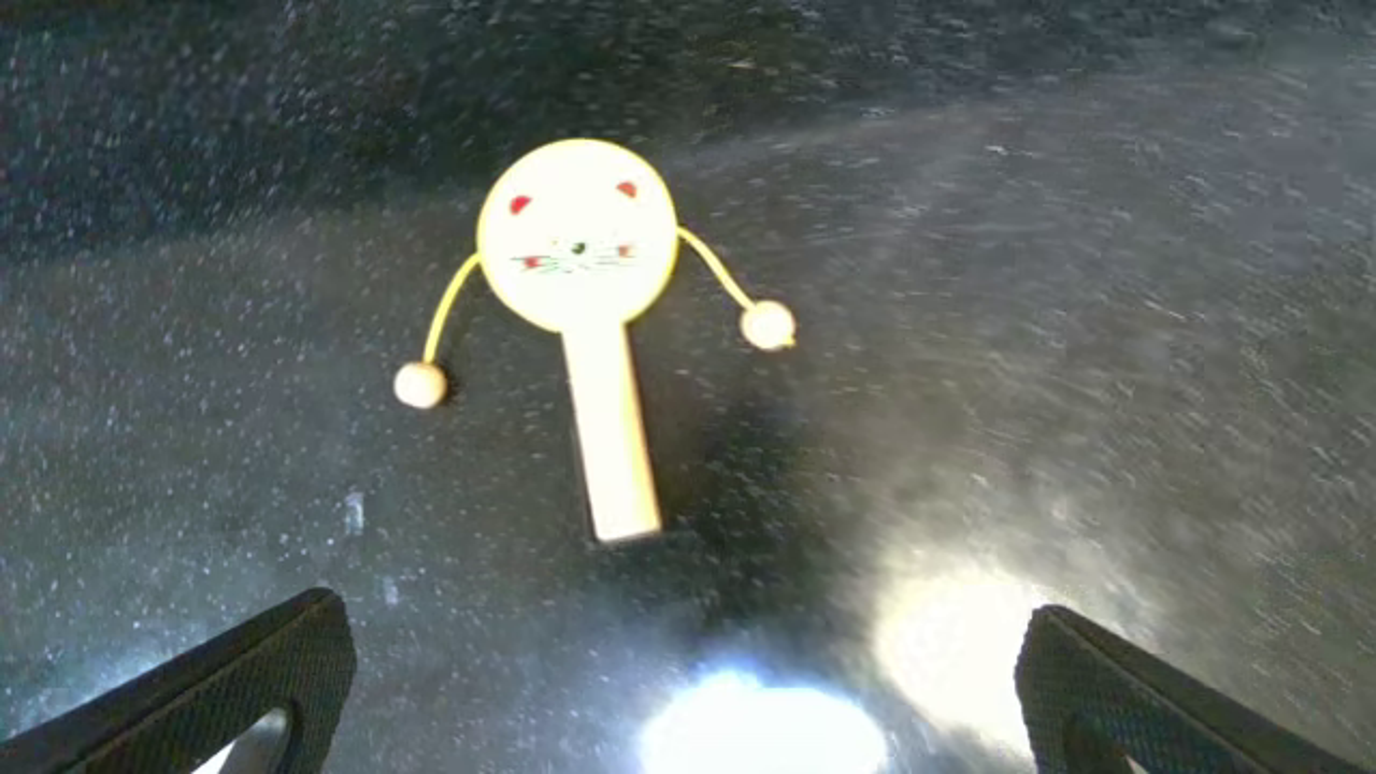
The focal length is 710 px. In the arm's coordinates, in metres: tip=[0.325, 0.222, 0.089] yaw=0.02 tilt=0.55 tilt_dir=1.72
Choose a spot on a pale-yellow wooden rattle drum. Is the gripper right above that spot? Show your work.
Pale-yellow wooden rattle drum: pixel (581, 323)
Going straight down, the gripper lands at: (712, 532)
Error right in the picture: about -0.031 m
Error up in the picture: about 0.051 m
Picture right, in the arm's axes = (cos(yaw), sin(yaw)) = (cos(0.02), sin(0.02)) = (1.000, 0.020)
Picture up, in the arm's axes = (-sin(yaw), cos(yaw)) = (-0.020, 1.000)
Move = error right * picture right + error up * picture up = -0.031 * (1.000, 0.020) + 0.051 * (-0.020, 1.000) = (-0.032, 0.050) m
Goal = tip + move = (0.325, 0.222) + (-0.032, 0.050) = (0.293, 0.272) m
Distance to move = sqrt((-0.032)^2 + 0.050^2) = 0.059 m
Lined up (within 0.02 m)? 0.059 >= 0.02, so no
